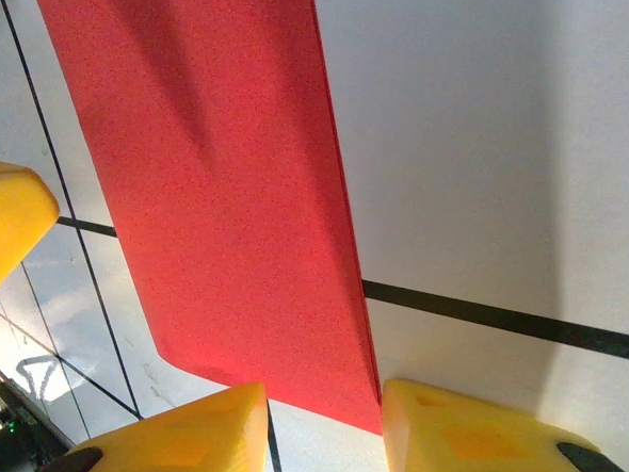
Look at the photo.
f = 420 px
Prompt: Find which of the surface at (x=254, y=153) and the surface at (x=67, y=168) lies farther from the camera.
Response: That's the surface at (x=67, y=168).

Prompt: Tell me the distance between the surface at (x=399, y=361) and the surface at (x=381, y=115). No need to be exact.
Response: 0.05 m or so.

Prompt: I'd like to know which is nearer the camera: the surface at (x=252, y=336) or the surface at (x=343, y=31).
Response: It looks like the surface at (x=343, y=31) is nearer.

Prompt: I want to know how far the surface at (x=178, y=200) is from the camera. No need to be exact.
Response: Its depth is about 0.12 m.

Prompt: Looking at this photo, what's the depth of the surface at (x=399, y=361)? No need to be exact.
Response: The camera is 0.09 m from the surface at (x=399, y=361).

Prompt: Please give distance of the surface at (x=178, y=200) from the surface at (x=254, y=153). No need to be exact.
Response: ~0.04 m

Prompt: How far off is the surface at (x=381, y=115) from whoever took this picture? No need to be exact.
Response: I'd estimate 0.07 m.

